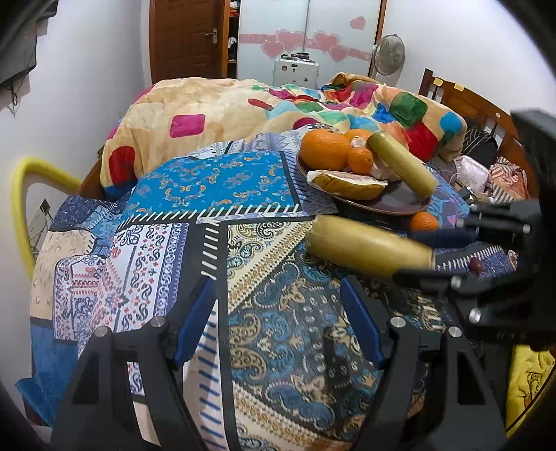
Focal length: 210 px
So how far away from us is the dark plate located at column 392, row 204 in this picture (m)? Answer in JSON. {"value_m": 0.235}
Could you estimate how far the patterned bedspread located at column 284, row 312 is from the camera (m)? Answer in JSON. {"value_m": 0.147}
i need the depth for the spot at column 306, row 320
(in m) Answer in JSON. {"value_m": 0.143}
